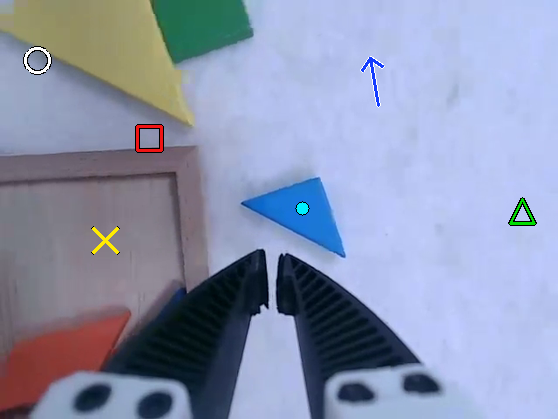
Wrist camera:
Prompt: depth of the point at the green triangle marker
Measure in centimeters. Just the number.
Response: 16.8

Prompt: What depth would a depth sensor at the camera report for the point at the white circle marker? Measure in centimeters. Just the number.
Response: 16.5

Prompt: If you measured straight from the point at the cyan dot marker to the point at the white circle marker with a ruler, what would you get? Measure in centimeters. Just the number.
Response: 12.7

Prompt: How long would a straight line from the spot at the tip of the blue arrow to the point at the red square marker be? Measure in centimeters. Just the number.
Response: 9.9

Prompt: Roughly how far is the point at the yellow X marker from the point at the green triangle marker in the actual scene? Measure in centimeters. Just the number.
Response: 17.8

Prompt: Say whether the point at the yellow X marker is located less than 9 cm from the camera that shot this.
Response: no

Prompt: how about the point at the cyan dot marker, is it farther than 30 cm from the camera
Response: no

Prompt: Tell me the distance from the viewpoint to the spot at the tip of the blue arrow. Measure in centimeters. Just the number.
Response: 16.6

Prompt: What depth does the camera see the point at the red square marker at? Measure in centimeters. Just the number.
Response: 16.7

